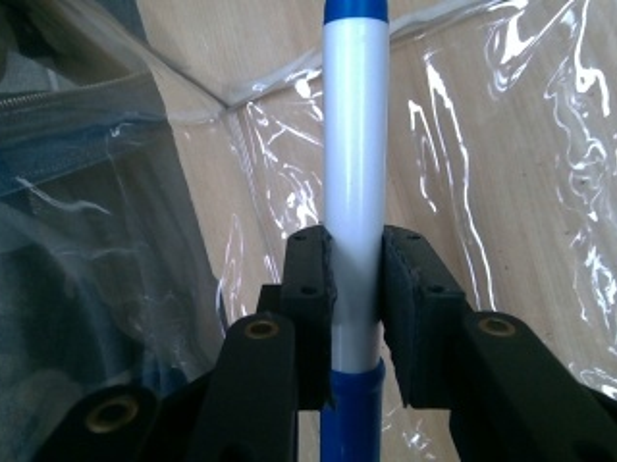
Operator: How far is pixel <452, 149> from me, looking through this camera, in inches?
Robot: 8.1 in.
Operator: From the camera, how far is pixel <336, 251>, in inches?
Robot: 4.0 in.
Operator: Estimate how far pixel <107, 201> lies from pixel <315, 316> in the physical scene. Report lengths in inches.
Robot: 9.3 in.
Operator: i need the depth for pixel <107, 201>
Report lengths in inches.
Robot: 10.6 in.
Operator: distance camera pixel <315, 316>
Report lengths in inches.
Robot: 2.9 in.
